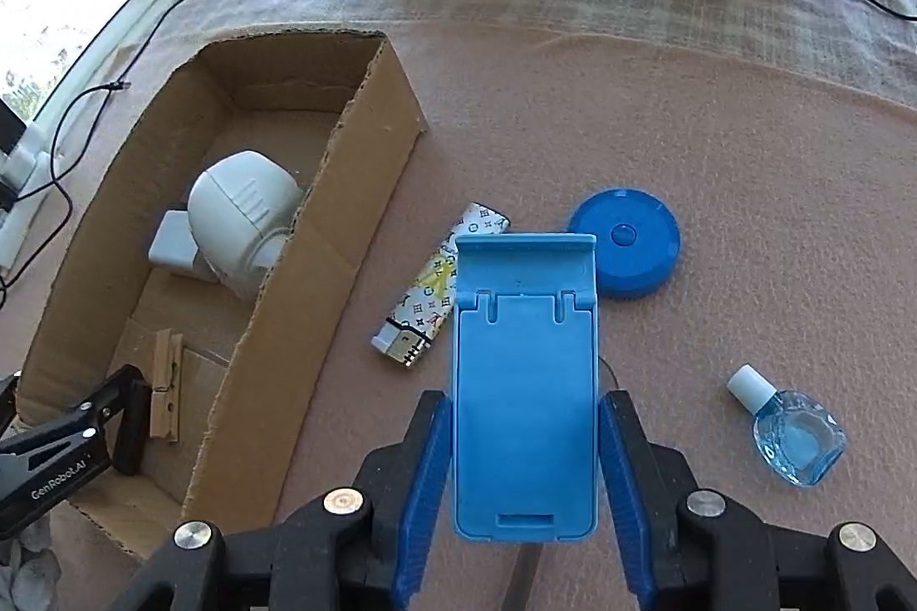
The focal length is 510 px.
If you swept your gaze across the photo from one side edge to the other, which edge, right or left, should you start from to reach the blue round disc as early as possible?
1. right
2. left
1. right
If the arm adds an item to the right end of the row formed by the patterned lighter and the blue round disc, which one does it go next to, the blue round disc or the patterned lighter?
1. the patterned lighter
2. the blue round disc
2. the blue round disc
